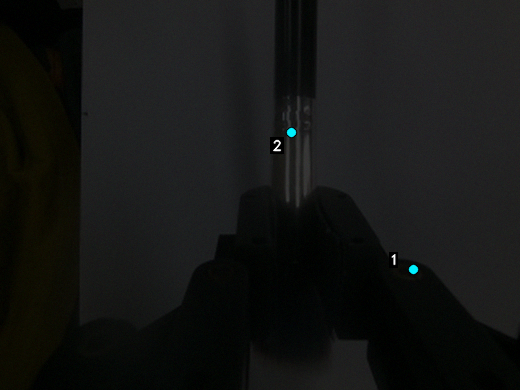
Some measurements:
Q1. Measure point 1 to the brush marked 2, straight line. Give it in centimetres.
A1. 4.0 centimeters.

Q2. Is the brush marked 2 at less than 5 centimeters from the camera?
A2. No.

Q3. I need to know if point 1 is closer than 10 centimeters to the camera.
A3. Yes.

